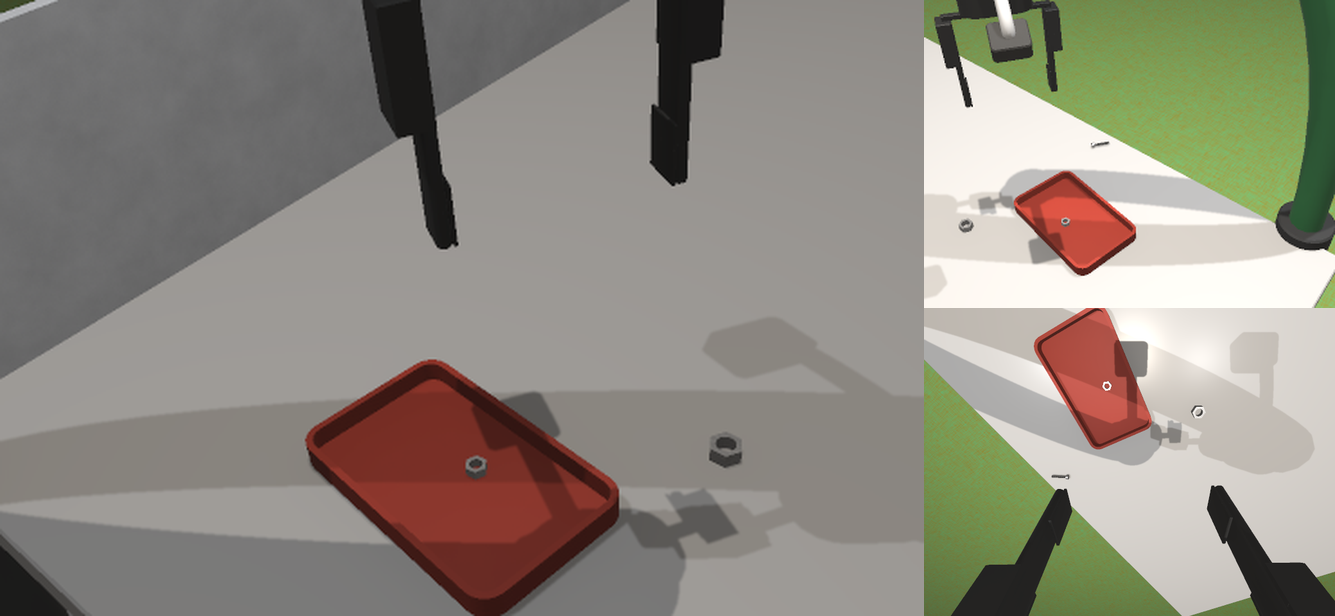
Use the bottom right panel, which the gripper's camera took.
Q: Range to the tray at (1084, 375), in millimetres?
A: The tray at (1084, 375) sits about 314 mm away.
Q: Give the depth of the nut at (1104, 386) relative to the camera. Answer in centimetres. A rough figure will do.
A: Estimated at 31 cm.
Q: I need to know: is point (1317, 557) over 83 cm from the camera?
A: no
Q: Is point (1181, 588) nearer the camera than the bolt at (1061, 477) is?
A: no
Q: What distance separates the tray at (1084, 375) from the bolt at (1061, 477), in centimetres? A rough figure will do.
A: They're about 20 cm apart.
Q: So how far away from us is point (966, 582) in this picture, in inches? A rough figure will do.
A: I'd estimate 69 in.
